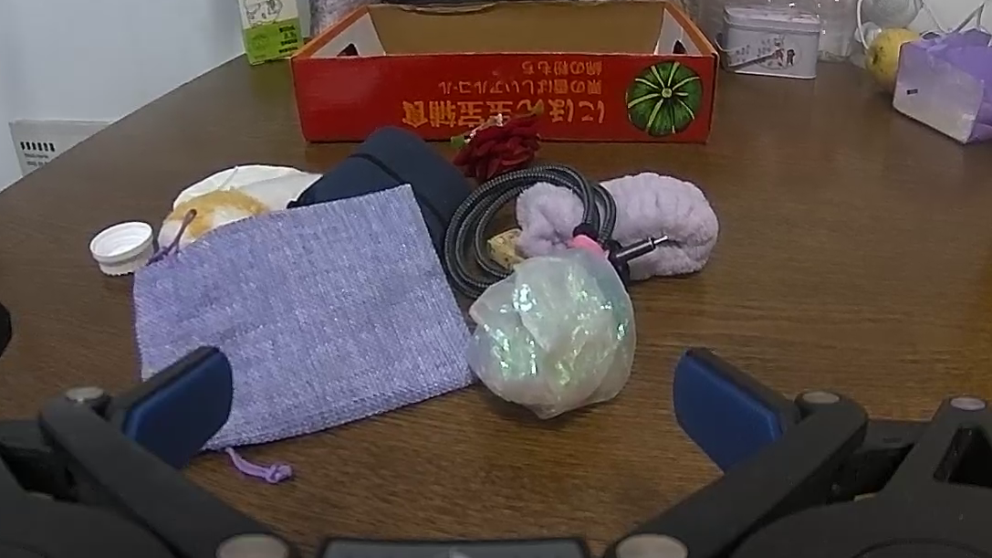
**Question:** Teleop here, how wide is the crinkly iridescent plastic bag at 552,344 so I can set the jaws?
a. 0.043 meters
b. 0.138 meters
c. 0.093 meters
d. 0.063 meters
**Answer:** d

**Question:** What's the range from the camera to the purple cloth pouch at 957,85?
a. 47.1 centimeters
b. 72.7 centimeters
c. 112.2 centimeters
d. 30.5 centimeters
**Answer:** a

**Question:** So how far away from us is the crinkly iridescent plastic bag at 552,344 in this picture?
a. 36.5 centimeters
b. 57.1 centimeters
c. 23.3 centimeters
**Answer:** c

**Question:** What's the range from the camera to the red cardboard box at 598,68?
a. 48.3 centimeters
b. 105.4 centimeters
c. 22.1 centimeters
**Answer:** a

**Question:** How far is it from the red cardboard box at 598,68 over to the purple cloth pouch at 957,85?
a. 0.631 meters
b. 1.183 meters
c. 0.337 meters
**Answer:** c

